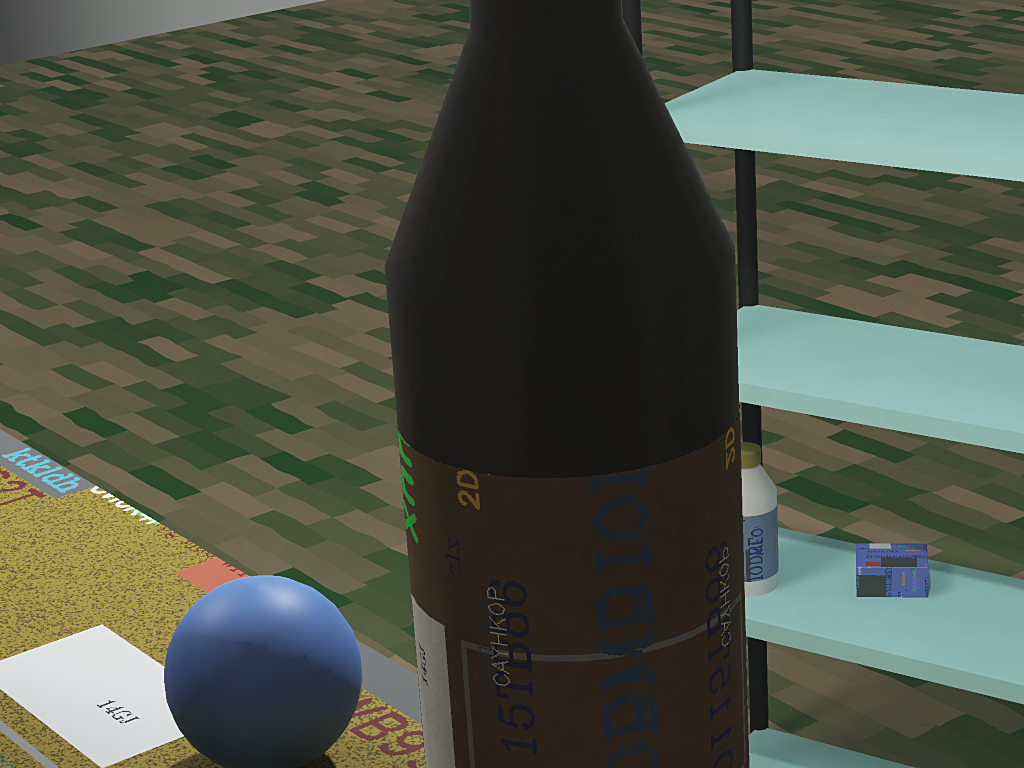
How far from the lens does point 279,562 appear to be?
2855 millimetres

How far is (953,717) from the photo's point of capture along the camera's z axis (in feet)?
7.878

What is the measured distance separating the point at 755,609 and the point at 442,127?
65.49 inches

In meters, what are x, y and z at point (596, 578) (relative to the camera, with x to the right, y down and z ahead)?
(0.018, 0.041, 0.492)

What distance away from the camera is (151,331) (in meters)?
3.702

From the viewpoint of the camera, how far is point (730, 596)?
0.515 m

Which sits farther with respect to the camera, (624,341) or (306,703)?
(306,703)

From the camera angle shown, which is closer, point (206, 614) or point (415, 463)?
point (415, 463)

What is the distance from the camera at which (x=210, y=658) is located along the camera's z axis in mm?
648

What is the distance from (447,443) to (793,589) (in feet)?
5.539

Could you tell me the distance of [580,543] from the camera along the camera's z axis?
0.489 meters

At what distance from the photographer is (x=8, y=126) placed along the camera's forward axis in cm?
503.8

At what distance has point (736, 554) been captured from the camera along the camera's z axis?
516mm

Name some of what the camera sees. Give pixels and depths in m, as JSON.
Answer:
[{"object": "ball", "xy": [263, 674], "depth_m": 0.645}]

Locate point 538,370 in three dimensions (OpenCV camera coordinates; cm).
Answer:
(0.5, -0.3, 47.6)

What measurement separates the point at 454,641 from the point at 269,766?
166 millimetres

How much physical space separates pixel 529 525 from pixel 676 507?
3.2 cm

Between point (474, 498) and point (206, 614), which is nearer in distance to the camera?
point (474, 498)
